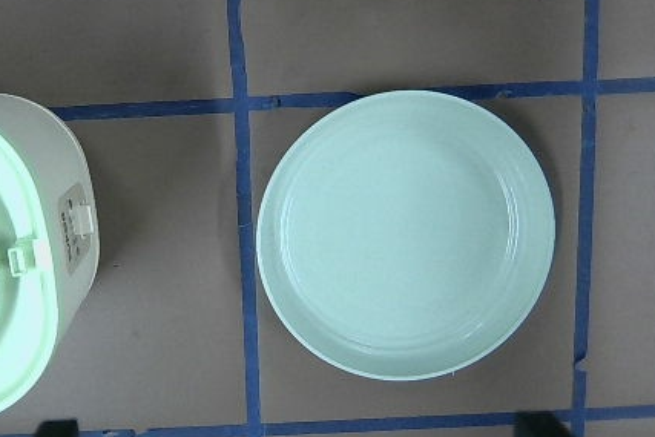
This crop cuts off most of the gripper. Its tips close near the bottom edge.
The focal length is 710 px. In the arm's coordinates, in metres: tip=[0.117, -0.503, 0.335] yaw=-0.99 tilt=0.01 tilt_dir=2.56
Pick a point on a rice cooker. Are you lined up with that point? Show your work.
Rice cooker: at (19, 189)
Where the gripper would land: (265, 213)
Offset right in the image ≈ -0.118 m
Offset up in the image ≈ 0.035 m
Image right, in the arm's axes = (cos(yaw), sin(yaw)) = (cos(-0.99), sin(-0.99)) = (0.549, -0.836)
Image up, in the arm's axes = (-sin(yaw), cos(yaw)) = (0.836, 0.549)
Move = offset right × image right + offset up × image up = -0.118 × (0.549, -0.836) + 0.035 × (0.836, 0.549) = (-0.036, 0.118) m
Target = tip + move = (0.117, -0.503) + (-0.036, 0.118) = (0.081, -0.385) m
Length of the move = √((-0.036)² + 0.118²) = 0.123 m
Lined up (within 0.02 m)? 0.123 ≥ 0.02, so no
